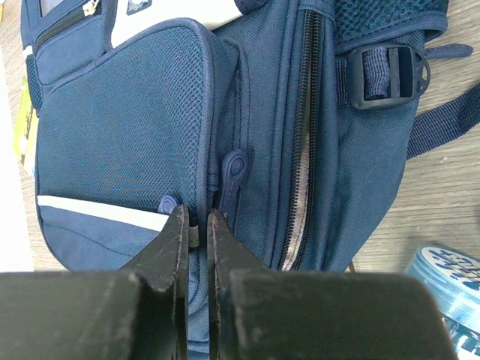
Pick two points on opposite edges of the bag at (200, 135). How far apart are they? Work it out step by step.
Actual size ≈ 29.8 cm
Edges: (38, 135), (460, 135)
Size in the image = 460 - 38 = 422 px
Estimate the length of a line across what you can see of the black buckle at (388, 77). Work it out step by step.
Actual size ≈ 3.3 cm
Edges: (388, 43), (388, 108)
Size in the image = 108 - 43 = 65 px
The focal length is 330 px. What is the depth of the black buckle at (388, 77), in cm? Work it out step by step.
Depth = focal length * actual size / size in the image = 330 * 3.3 / 65 = 16.8 cm
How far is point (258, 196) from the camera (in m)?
0.150
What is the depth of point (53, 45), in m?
0.289
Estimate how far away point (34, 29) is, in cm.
31.1
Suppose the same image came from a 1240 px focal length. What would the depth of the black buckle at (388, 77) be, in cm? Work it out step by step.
Depth = focal length * actual size / size in the image = 1240 * 3.3 / 65 = 63.0 cm
